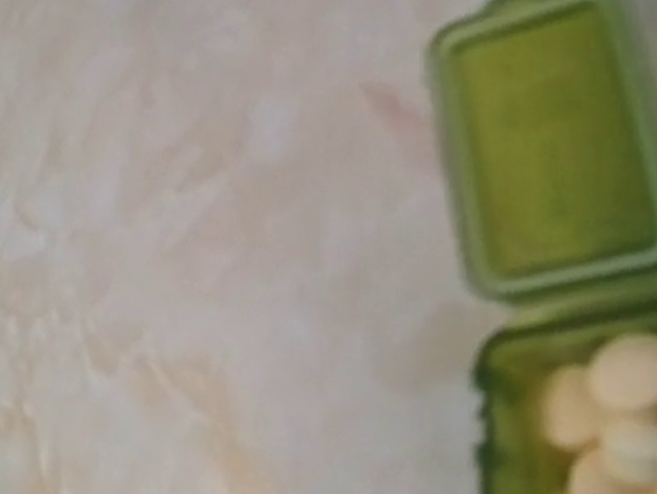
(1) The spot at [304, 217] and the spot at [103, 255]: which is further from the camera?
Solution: the spot at [103, 255]
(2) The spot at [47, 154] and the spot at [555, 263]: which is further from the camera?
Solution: the spot at [47, 154]
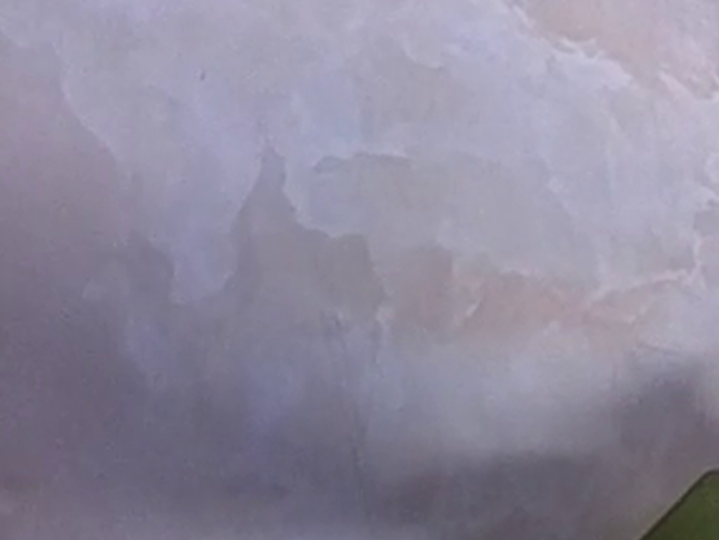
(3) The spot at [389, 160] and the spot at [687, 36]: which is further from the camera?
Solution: the spot at [687, 36]
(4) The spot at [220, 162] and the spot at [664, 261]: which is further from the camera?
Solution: the spot at [664, 261]
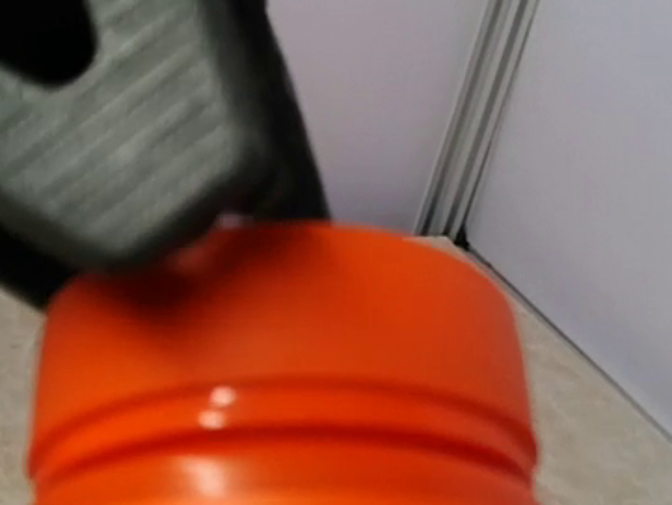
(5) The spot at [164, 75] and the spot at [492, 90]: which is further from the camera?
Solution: the spot at [492, 90]
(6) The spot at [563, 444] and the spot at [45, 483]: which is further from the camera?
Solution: the spot at [563, 444]
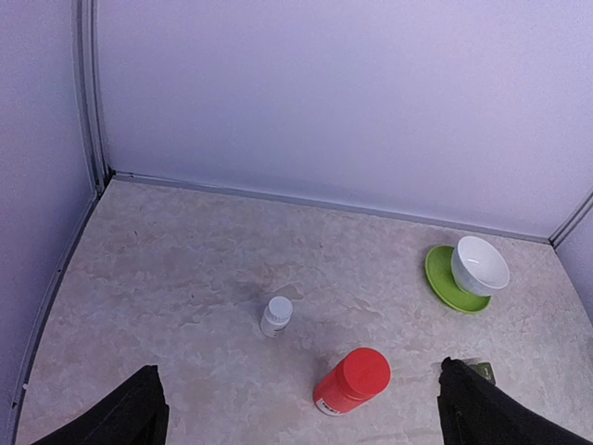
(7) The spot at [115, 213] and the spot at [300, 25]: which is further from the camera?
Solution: the spot at [115, 213]
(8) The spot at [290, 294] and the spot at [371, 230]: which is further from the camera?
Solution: the spot at [371, 230]
